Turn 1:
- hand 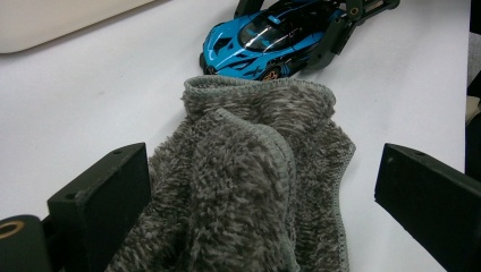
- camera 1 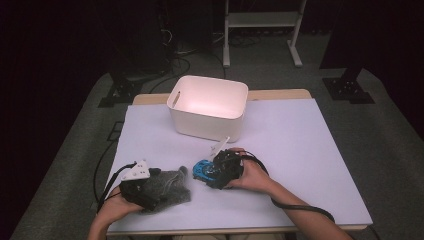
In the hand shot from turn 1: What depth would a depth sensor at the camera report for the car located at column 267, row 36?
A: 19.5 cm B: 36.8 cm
A: 19.5 cm
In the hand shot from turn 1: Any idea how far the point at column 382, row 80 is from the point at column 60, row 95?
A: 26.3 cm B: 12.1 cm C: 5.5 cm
A: 26.3 cm
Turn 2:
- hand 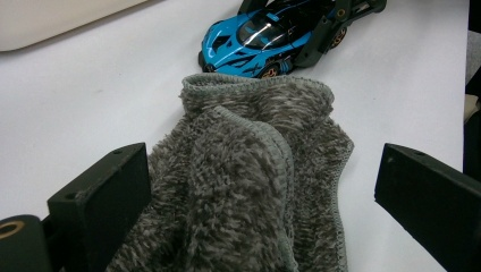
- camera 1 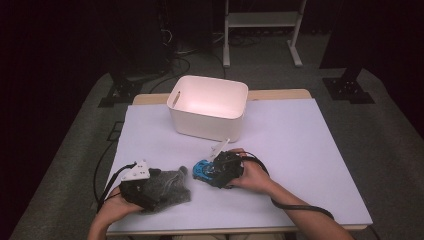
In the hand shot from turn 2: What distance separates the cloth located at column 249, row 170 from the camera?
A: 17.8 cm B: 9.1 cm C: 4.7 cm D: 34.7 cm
B: 9.1 cm
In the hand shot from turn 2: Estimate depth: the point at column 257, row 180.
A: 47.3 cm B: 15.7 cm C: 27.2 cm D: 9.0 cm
D: 9.0 cm
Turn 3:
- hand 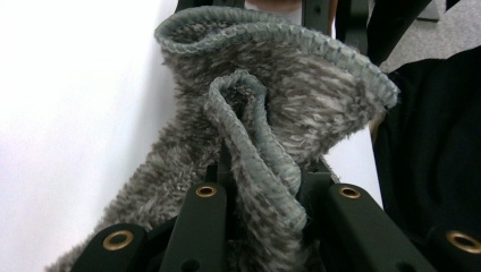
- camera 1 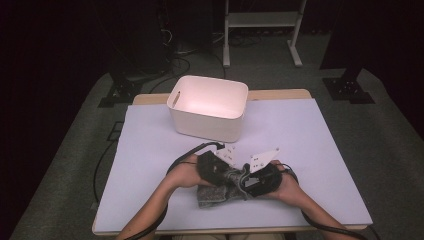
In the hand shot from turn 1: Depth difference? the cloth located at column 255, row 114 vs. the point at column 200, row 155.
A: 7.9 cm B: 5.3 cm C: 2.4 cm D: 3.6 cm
C: 2.4 cm
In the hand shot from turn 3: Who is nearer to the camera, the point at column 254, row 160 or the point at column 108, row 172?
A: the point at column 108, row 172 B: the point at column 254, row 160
B: the point at column 254, row 160
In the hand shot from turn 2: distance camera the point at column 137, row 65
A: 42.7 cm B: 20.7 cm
B: 20.7 cm
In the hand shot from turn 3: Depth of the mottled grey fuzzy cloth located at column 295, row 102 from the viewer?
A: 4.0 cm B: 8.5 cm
B: 8.5 cm
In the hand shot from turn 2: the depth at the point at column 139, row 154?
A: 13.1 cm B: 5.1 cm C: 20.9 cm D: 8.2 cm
D: 8.2 cm
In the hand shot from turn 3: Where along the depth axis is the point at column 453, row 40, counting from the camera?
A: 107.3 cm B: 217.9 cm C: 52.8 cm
A: 107.3 cm
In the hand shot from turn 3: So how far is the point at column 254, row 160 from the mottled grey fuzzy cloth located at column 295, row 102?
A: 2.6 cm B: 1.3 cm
A: 2.6 cm
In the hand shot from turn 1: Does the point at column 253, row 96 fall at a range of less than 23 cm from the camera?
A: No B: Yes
B: Yes
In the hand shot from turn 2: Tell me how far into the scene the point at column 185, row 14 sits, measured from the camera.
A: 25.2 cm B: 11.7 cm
A: 25.2 cm
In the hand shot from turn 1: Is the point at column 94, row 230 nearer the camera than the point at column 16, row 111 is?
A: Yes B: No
A: Yes
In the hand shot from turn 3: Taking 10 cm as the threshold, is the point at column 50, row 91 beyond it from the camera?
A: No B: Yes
B: Yes
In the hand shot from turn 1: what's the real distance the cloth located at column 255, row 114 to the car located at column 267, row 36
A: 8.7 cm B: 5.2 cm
A: 8.7 cm
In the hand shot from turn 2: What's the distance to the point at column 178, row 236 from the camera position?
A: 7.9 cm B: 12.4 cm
B: 12.4 cm
